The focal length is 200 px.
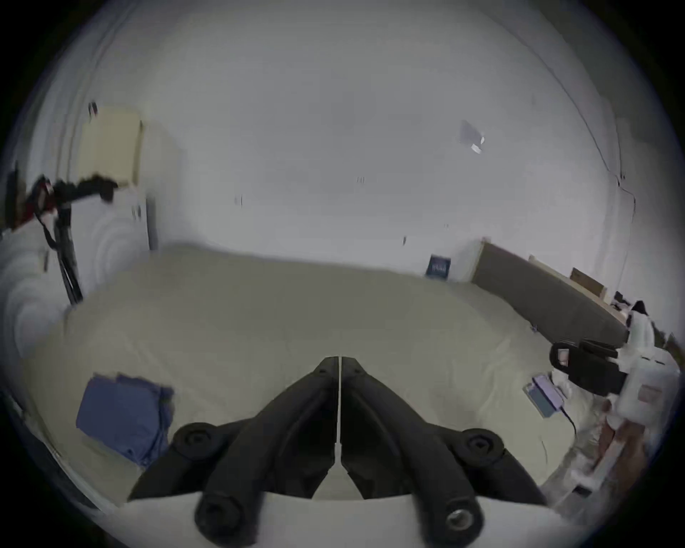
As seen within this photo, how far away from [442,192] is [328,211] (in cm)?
71.4

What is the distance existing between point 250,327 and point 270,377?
174mm

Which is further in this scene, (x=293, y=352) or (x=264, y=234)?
(x=264, y=234)

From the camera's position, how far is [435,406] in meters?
0.364

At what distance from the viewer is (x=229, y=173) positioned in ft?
2.941

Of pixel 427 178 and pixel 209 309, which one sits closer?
pixel 209 309

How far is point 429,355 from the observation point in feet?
1.722

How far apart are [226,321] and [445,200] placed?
1.288 meters

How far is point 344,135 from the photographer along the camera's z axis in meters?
0.899

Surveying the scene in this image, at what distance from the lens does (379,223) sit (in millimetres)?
1118

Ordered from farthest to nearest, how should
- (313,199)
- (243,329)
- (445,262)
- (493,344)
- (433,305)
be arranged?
(445,262) > (313,199) > (433,305) > (493,344) > (243,329)

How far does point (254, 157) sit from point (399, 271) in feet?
3.509

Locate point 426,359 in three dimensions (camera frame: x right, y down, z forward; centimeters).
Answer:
(23.6, 23.9, 50.6)

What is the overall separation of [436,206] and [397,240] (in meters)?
0.330

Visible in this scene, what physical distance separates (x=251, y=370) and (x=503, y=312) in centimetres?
111.9

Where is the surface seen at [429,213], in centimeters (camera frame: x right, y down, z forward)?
(52.7, -37.6, 112.6)

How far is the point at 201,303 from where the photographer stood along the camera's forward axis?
526 mm

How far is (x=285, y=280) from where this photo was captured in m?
0.791

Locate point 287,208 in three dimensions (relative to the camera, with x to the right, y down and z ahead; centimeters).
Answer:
(-29.7, -35.3, 102.0)

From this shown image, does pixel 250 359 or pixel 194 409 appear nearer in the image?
pixel 194 409

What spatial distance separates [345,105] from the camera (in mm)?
828

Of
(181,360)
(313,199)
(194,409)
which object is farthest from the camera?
(313,199)

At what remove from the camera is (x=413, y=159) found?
0.987 m
